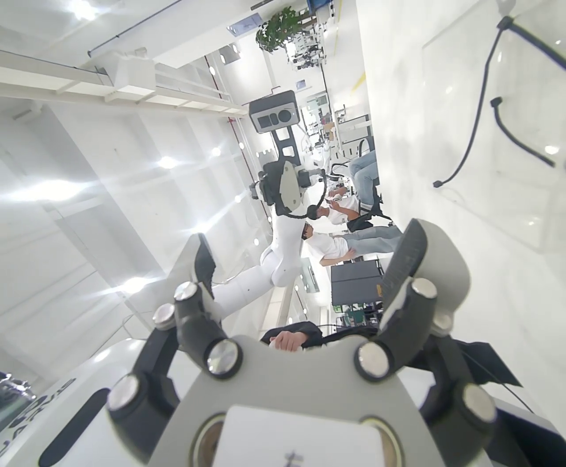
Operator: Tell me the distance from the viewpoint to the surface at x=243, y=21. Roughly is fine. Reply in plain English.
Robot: The surface at x=243, y=21 has a depth from the camera of 4.2m.
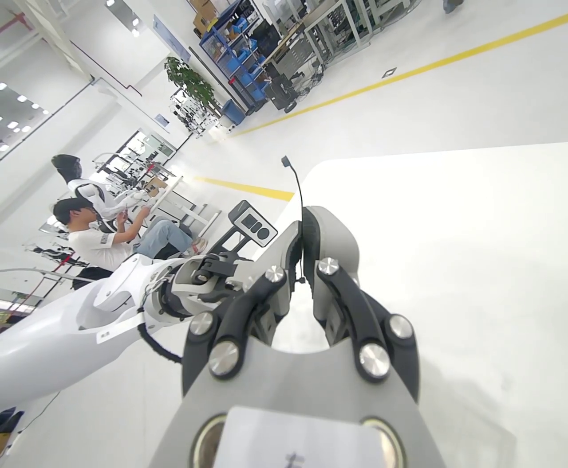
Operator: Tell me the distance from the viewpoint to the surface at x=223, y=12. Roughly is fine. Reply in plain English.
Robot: The surface at x=223, y=12 has a depth from the camera of 3.7m.
